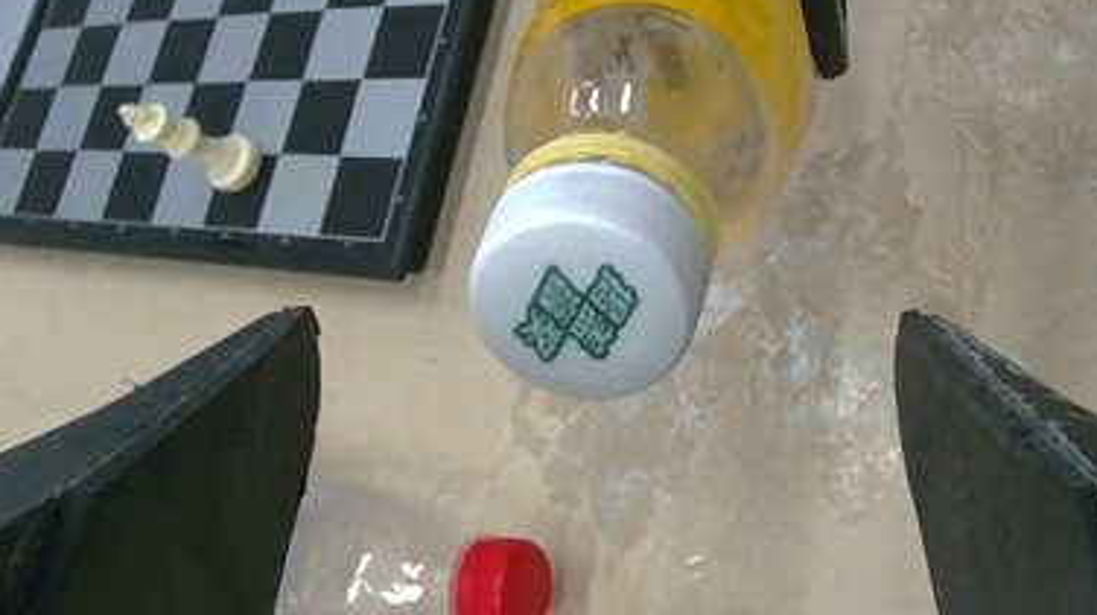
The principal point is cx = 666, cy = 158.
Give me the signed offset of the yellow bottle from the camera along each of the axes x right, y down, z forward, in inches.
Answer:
0.0, -0.5, 6.6
